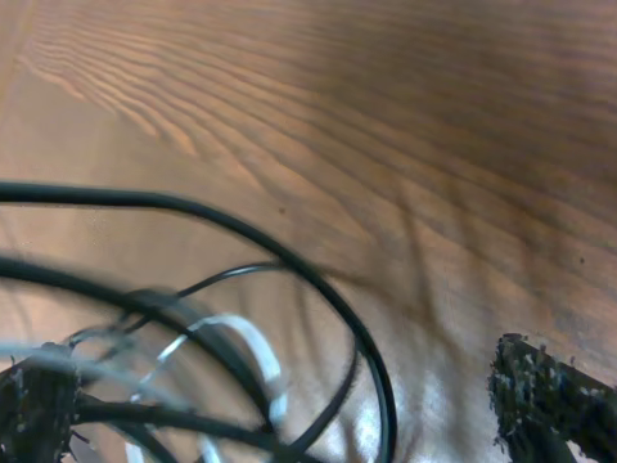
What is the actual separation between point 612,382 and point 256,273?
173 millimetres

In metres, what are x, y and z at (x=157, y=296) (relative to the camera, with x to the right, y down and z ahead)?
(-0.112, 0.048, 0.302)

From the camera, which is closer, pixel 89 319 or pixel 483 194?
pixel 483 194

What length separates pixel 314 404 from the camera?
0.216 meters

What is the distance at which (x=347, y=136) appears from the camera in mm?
237

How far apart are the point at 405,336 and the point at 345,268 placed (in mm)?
46

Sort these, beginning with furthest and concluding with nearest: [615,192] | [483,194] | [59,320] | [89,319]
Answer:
[59,320]
[89,319]
[483,194]
[615,192]

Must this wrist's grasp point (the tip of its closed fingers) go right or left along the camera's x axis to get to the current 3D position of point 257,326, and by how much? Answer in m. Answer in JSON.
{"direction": "left", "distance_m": 0.022}

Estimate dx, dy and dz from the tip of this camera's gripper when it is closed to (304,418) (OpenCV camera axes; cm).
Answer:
(0.5, 6.3, 12.3)

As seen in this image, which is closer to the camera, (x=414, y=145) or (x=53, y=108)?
(x=414, y=145)

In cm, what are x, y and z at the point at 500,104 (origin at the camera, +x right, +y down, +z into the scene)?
(8.6, -5.7, 19.4)

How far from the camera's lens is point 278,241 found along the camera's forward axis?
24.9 cm

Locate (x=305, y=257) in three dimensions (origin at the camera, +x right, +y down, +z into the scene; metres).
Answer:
(-0.002, 0.015, 0.236)

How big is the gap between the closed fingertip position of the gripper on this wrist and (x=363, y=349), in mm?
120

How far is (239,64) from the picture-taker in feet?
0.983

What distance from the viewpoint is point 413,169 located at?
21.2cm

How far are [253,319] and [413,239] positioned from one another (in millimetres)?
105

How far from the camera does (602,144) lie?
171 millimetres

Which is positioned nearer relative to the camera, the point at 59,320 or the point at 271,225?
the point at 271,225

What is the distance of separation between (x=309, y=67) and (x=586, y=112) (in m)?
0.152

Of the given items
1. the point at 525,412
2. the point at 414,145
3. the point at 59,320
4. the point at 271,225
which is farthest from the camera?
the point at 59,320

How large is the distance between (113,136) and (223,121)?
150mm

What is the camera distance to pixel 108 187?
14.55 inches

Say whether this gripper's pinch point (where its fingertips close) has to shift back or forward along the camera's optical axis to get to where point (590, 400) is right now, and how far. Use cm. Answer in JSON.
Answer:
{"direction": "back", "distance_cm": 2.3}

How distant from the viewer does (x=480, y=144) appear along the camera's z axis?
0.196 meters

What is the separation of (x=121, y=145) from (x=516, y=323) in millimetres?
344

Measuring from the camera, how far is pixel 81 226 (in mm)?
384
